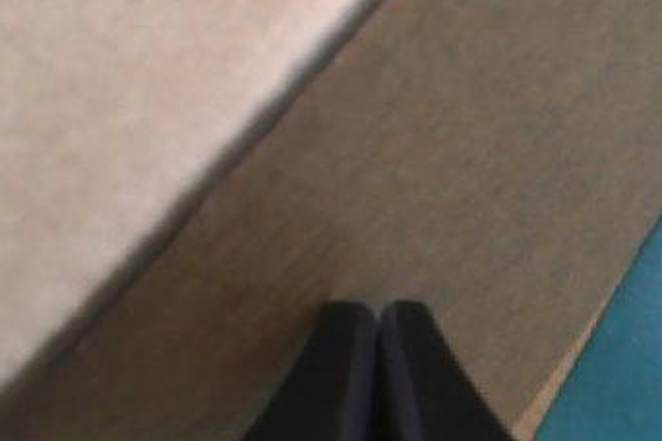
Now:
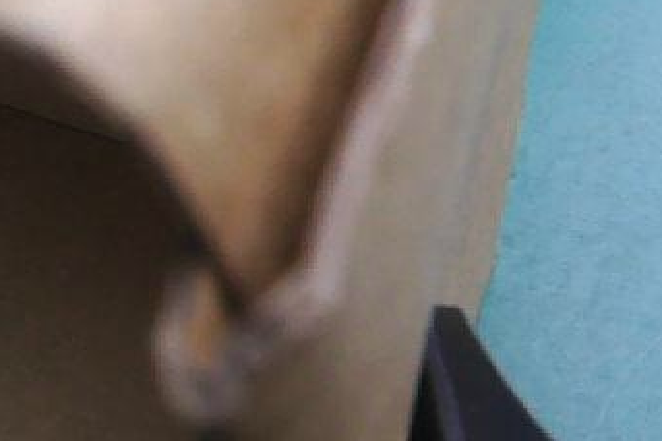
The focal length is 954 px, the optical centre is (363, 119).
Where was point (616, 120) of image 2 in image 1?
out of view
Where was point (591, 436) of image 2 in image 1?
out of view
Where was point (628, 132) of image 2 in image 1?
out of view
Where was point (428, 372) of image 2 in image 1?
on the gripper
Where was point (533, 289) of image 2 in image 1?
out of view
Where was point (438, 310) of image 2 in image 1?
on the gripper
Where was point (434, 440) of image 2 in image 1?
on the gripper
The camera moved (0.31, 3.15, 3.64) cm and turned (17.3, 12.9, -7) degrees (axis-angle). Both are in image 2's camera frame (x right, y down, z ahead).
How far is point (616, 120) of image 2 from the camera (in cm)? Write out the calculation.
Same point in image 1: out of view, so can't triangulate
Estimated depth ≈ 25.4 cm
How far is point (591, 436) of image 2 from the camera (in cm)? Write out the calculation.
Same point in image 1: out of view, so can't triangulate
Estimated depth ≈ 21.2 cm
